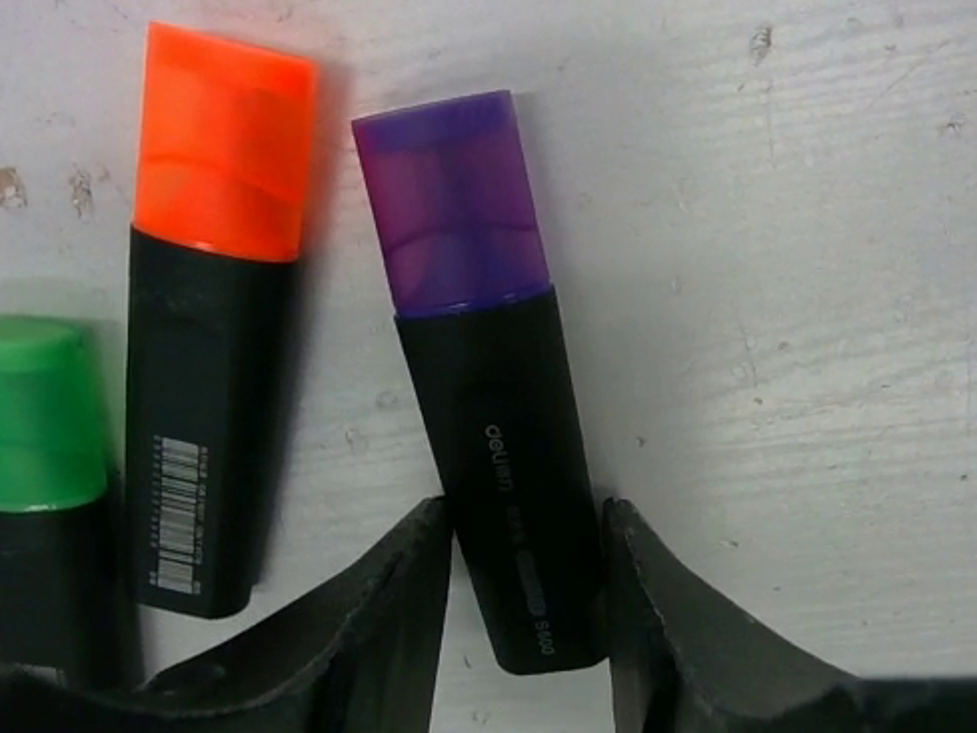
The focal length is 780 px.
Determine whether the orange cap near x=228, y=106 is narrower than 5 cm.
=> Yes
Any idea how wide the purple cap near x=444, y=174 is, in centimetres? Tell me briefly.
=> Edge to edge, the purple cap near x=444, y=174 spans 2.5 cm.
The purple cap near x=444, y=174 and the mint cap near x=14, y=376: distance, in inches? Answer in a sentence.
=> The distance of the purple cap near x=444, y=174 from the mint cap near x=14, y=376 is about 3.3 in.
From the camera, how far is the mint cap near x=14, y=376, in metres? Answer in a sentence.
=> The mint cap near x=14, y=376 lies at roughly 0.133 m from the camera.
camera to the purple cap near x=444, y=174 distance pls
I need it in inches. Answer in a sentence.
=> The purple cap near x=444, y=174 is at a depth of 4.7 in.
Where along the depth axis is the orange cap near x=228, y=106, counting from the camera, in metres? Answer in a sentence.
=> The orange cap near x=228, y=106 has a depth from the camera of 0.118 m.
